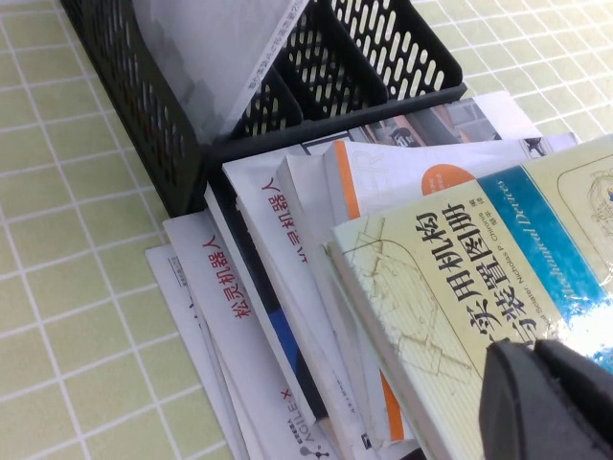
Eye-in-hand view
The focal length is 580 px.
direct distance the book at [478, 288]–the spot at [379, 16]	33.2 cm
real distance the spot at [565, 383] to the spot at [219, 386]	32.8 cm
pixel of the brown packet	brown packet not visible
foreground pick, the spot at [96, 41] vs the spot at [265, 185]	the spot at [265, 185]
